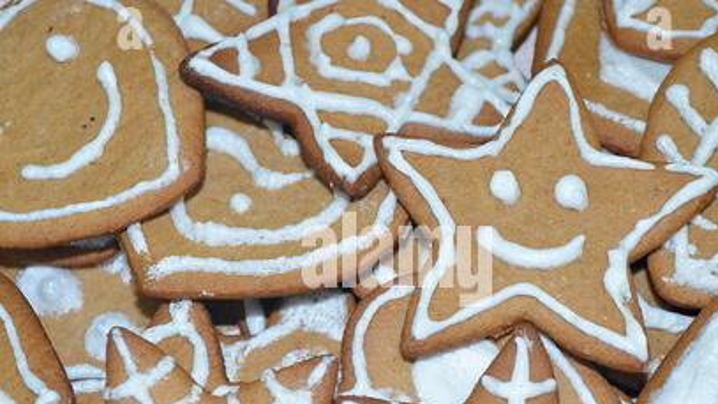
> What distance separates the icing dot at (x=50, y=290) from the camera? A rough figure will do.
Around 0.33 meters.
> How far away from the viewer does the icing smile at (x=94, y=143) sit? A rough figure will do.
It's about 0.31 meters away.
